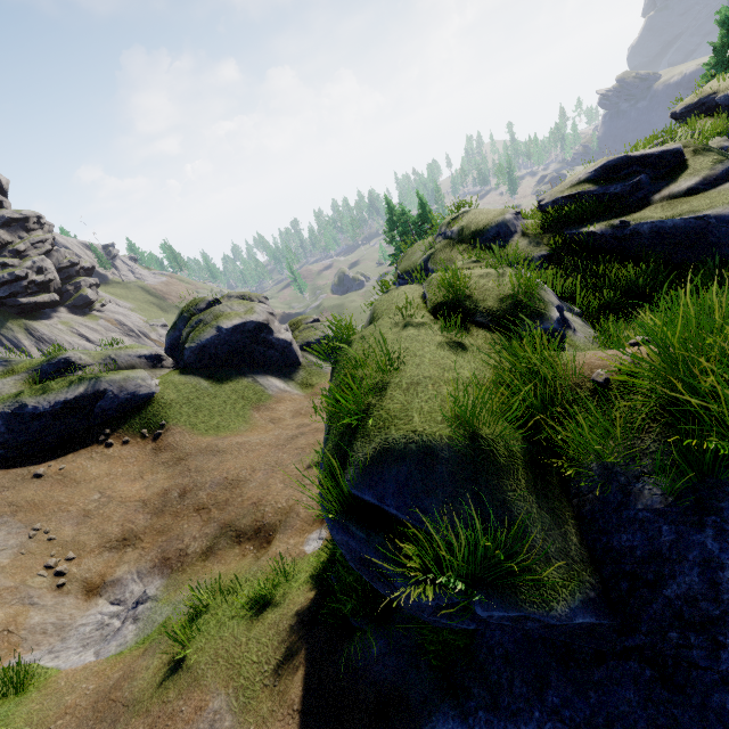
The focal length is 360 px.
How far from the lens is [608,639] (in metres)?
3.41

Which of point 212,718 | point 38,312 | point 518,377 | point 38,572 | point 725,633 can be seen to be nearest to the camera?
point 725,633

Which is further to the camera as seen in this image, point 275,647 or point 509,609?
point 275,647

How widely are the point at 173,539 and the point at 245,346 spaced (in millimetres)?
11248

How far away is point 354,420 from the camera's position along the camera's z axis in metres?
4.58

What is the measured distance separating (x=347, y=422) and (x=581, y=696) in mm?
3705

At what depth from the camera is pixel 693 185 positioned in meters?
8.93

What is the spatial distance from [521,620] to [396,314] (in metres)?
5.93

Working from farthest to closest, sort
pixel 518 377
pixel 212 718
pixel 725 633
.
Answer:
pixel 212 718 > pixel 518 377 > pixel 725 633

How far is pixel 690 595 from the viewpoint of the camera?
9.53 ft

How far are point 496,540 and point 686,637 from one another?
4.97ft

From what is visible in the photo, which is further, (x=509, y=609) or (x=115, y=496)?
(x=115, y=496)

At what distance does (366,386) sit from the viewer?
199 inches

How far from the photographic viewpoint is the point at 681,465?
9.31 feet

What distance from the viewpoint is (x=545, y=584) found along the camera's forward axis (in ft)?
11.1

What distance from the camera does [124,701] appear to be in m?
5.92

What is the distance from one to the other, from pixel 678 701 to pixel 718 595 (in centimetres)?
103

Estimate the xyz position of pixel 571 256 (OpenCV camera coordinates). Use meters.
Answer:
(6.00, -3.13, 10.59)

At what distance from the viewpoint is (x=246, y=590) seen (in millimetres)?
7289

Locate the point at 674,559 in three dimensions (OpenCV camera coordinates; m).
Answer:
(2.56, 1.61, 3.01)

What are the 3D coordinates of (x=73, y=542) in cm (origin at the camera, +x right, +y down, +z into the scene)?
(-830, 509, 1040)

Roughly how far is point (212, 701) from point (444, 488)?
499 cm

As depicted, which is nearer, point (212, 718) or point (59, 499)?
point (212, 718)
